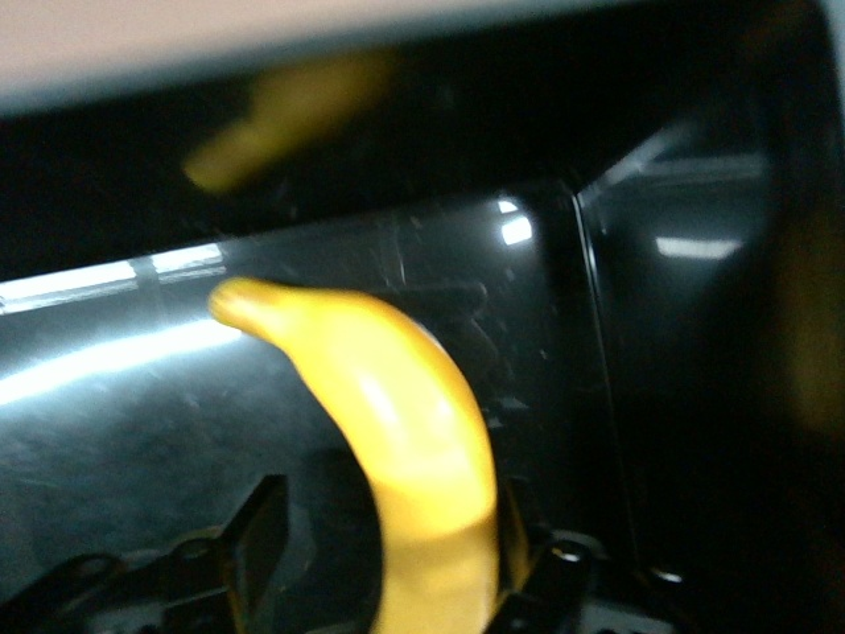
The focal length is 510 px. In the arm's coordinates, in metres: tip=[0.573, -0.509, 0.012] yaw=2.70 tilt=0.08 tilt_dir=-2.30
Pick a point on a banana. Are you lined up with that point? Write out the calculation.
Banana: at (411, 423)
Going straight down, the gripper lands at: (394, 516)
Offset right in the picture ≈ 0.007 m
Offset up in the picture ≈ 0.037 m
Picture right, in the arm's axes = (cos(yaw), sin(yaw)) = (cos(2.70), sin(2.70)) = (-0.904, 0.427)
Picture up, in the arm's axes = (-sin(yaw), cos(yaw)) = (-0.427, -0.904)
Move = offset right · picture right + offset up · picture up = 0.007 · (-0.904, 0.427) + 0.037 · (-0.427, -0.904) = (-0.022, -0.030) m
Target = tip + move = (0.573, -0.509) + (-0.022, -0.030) = (0.551, -0.539) m
Distance to move = √((-0.022)² + (-0.030)²) = 0.037 m
Lined up (within 0.02 m)? 0.037 ≥ 0.02, so no
